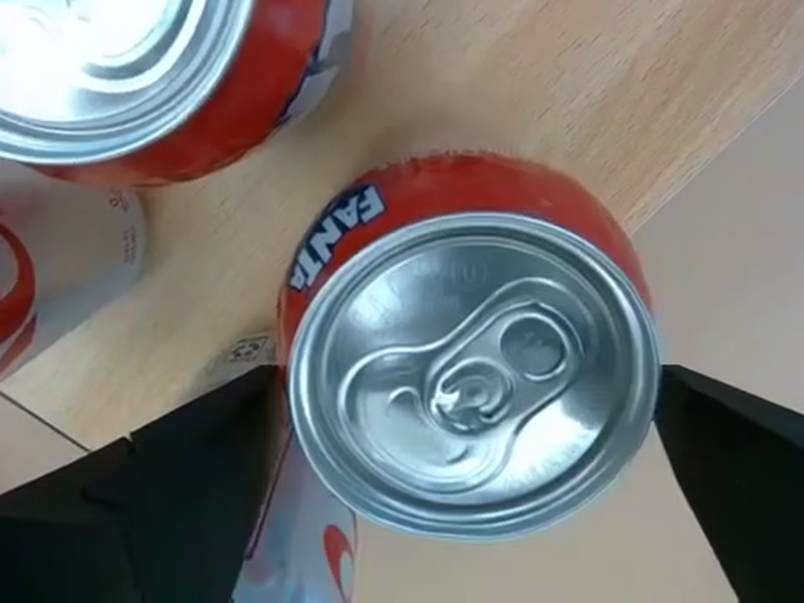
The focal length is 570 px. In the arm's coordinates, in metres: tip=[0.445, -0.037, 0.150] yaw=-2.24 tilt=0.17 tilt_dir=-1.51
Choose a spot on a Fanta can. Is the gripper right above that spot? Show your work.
Fanta can: at (463, 375)
Where the gripper would land: (469, 391)
Gap right in the image ≈ -0.005 m
Gap up in the image ≈ 0.011 m
Image right, in the arm's axes = (cos(yaw), sin(yaw)) = (cos(-2.24), sin(-2.24)) = (-0.620, -0.784)
Image up, in the arm's axes = (-sin(yaw), cos(yaw)) = (0.784, -0.620)
Move = gap right · image right + gap up · image up = -0.005 · (-0.620, -0.784) + 0.011 · (0.784, -0.620) = (0.012, -0.003) m
Goal = tip + move = (0.445, -0.037) + (0.012, -0.003) = (0.457, -0.040) m
Length of the move = √(0.012² + (-0.003)²) = 0.012 m
Lined up (within 0.02 m)? 0.012 < 0.02, so yes
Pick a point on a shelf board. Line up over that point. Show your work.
Shelf board: at (587, 78)
Where the gripper would land: (469, 391)
Gap right in the image ≈ 0.058 m
Gap up in the image ≈ 0.070 m
Image right, in the arm's axes = (cos(yaw), sin(yaw)) = (cos(-2.24), sin(-2.24)) = (-0.620, -0.784)
Image up, in the arm's axes = (-sin(yaw), cos(yaw)) = (0.784, -0.620)
Move = gap right · image right + gap up · image up = 0.058 · (-0.620, -0.784) + 0.070 · (0.784, -0.620) = (0.019, -0.089) m
Goal = tip + move = (0.445, -0.037) + (0.019, -0.089) = (0.464, -0.126) m
Length of the move = √(0.019² + (-0.089)²) = 0.091 m
Lined up to begin with (within 0.02 m)? 0.091 ≥ 0.02, so no
